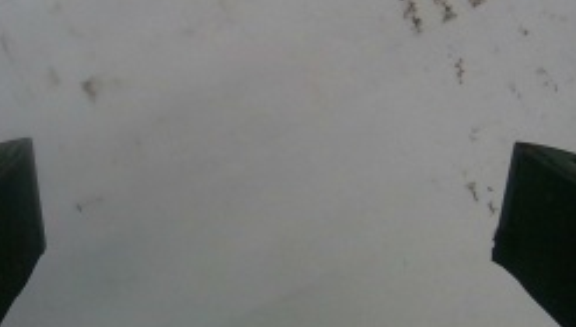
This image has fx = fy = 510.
**What depth would a depth sensor at the camera report for pixel 535,258?**
It's roughly 0.094 metres from the lens.

**what is distance of pixel 297,267 to the camera**
It's 0.192 metres away.

**Give me the range from the camera to pixel 92,227.**
0.177 metres.

**How far does the camera sit from pixel 75,138?**
It's roughly 0.172 metres from the lens.

**If you measured straight from pixel 22,302 to pixel 535,258 with a ruler, what would you get?**
Close to 0.165 metres.

**please estimate depth for pixel 253,40**
That's 0.177 metres.

